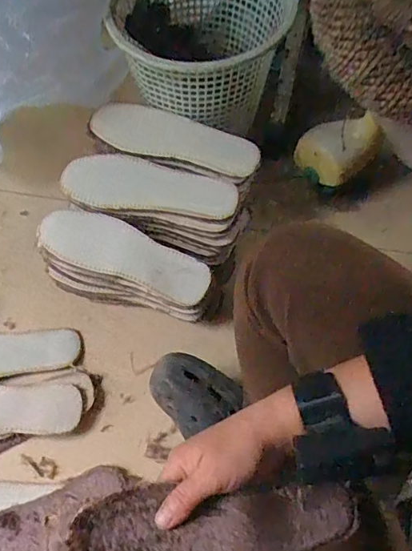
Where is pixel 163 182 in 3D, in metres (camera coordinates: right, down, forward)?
(-0.060, -0.129, 0.657)

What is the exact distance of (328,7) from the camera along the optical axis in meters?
0.503

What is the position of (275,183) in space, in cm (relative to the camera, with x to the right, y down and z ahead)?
(11.7, -15.5, 82.3)

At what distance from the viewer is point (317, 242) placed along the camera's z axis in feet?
1.619

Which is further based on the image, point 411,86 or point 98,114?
point 98,114

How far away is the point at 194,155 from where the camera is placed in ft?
2.136

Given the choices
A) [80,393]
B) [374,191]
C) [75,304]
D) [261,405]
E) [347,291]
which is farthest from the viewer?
[374,191]

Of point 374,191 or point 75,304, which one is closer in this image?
point 75,304

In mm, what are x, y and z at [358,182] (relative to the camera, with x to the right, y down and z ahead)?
(243, -147, 787)

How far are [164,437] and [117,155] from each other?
0.396 m

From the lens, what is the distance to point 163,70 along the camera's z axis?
0.599m

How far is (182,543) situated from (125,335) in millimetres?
360

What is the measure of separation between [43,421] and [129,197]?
0.325 metres

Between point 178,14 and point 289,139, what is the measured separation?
0.272m

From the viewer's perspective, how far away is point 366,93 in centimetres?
54.1

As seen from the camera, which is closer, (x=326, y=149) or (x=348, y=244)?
(x=348, y=244)

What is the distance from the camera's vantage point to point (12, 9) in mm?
571

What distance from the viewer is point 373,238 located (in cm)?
83.9

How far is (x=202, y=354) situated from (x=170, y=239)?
0.173 m

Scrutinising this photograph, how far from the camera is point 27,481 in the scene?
1.913 feet

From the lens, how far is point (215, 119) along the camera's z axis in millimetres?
706

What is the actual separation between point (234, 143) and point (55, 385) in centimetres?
42.0

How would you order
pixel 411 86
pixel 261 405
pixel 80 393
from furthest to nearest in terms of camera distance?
pixel 80 393
pixel 411 86
pixel 261 405
